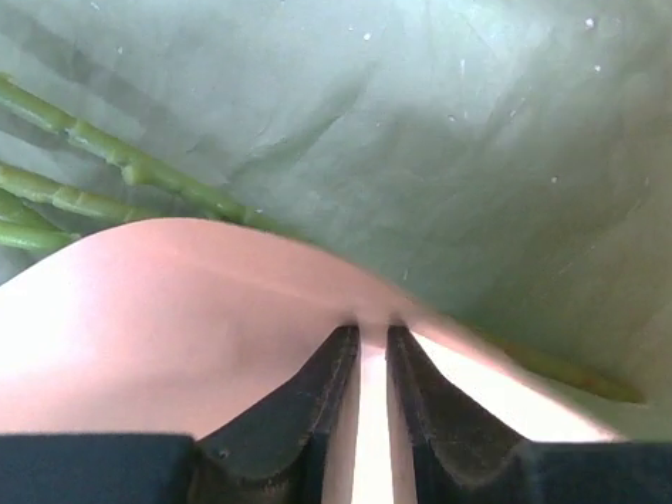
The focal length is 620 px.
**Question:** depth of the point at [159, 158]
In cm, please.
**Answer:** 12.9 cm.

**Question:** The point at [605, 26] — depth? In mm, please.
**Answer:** 136 mm.

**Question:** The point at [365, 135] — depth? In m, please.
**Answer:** 0.135 m.

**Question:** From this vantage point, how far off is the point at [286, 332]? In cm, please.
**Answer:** 14.3 cm.

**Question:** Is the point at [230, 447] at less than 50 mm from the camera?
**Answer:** No.

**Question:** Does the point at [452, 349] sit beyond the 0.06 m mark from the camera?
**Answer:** Yes.

